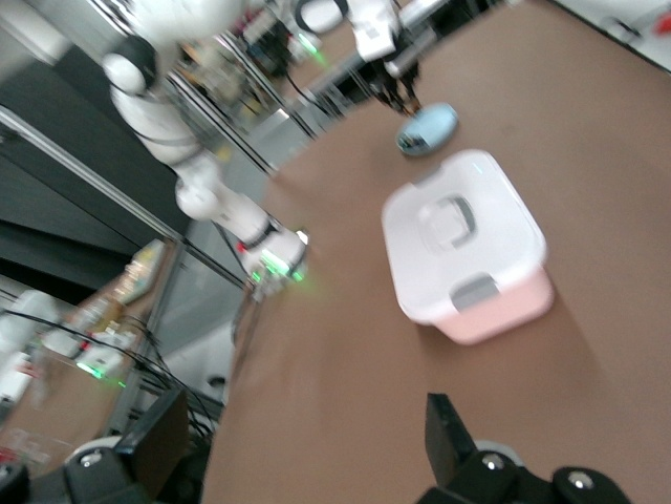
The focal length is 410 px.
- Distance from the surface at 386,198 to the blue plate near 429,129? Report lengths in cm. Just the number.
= 25.8
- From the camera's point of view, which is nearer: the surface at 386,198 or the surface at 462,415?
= surface at 462,415
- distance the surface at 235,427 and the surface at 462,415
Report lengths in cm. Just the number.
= 58.0
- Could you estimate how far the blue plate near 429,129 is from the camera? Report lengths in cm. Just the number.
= 120.3
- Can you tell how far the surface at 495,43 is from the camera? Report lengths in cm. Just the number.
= 128.6
